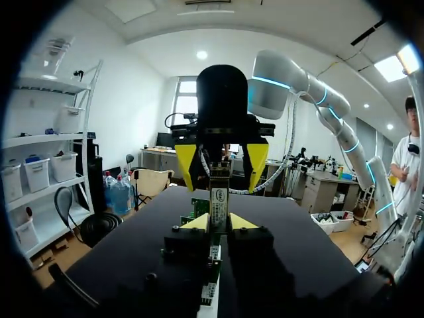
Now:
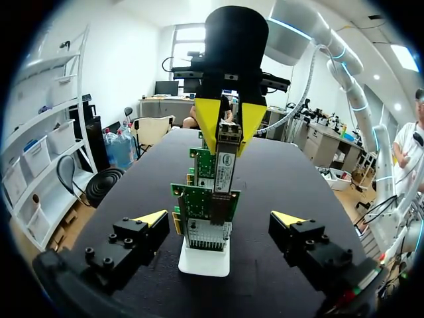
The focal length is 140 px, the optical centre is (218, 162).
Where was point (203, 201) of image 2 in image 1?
moved
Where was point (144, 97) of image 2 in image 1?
[146, 147]
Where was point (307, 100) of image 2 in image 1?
[303, 149]
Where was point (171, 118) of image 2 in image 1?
[170, 172]
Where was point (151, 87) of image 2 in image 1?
[153, 137]
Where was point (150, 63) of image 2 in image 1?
[153, 114]
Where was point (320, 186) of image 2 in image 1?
[316, 236]
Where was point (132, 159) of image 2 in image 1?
[129, 207]
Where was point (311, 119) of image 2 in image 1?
[307, 168]
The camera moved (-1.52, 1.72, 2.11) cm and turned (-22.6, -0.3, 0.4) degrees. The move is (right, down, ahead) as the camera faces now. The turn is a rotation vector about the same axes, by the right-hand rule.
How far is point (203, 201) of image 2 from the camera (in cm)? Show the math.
Same point in image 1: it moved, so can't triangulate
Estimated depth ~ 13.0 cm
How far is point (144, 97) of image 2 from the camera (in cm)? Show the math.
Same point in image 1: (146, 147)
Lens distortion: too large to triangulate
Estimated depth ~ 228.3 cm
